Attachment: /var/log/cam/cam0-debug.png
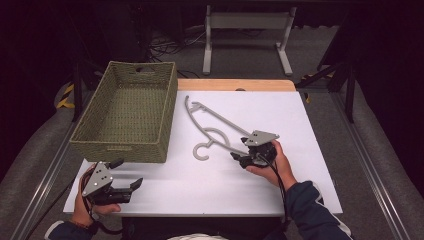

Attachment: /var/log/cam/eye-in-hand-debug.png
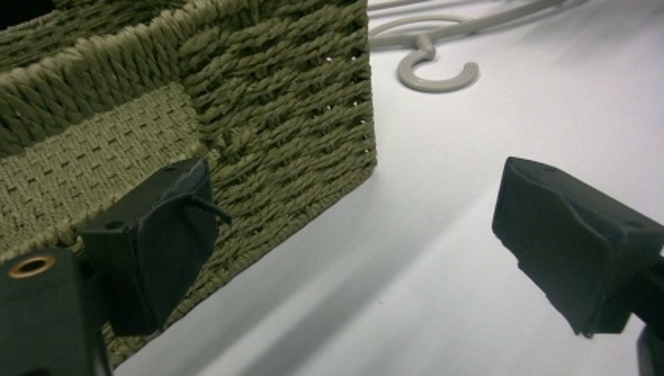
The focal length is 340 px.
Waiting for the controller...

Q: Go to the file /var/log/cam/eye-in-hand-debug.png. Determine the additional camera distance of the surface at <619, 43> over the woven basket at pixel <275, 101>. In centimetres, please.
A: 14.6 cm
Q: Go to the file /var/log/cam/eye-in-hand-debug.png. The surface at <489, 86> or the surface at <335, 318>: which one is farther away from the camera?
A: The surface at <489, 86>
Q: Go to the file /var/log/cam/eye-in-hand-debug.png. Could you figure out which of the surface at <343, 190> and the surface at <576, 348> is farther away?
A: The surface at <343, 190>
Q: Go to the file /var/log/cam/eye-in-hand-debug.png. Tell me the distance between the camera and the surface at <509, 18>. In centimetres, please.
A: 34.2 cm
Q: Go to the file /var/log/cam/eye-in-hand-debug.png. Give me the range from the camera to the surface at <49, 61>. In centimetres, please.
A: 8.7 cm
